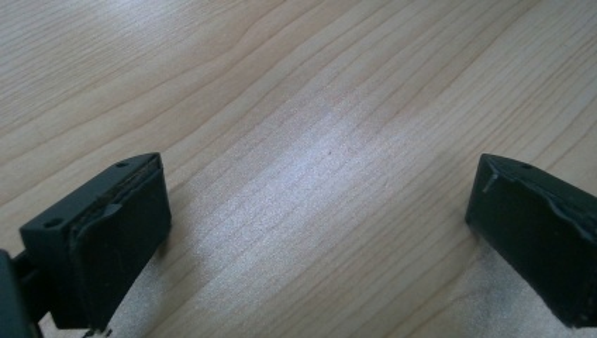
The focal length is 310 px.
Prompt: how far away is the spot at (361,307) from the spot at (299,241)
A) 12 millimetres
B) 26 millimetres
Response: B) 26 millimetres

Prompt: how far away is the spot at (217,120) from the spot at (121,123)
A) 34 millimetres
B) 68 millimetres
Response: A) 34 millimetres

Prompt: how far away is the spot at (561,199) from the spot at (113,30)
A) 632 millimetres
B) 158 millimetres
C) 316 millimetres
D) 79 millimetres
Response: B) 158 millimetres

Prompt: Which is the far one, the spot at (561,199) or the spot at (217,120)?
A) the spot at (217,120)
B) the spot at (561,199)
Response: A) the spot at (217,120)

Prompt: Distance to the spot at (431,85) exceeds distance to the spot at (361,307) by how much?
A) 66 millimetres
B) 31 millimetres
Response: B) 31 millimetres

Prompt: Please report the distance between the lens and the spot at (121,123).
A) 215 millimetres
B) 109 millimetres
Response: B) 109 millimetres

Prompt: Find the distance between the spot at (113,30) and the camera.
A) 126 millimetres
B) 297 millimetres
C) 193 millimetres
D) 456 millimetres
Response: A) 126 millimetres

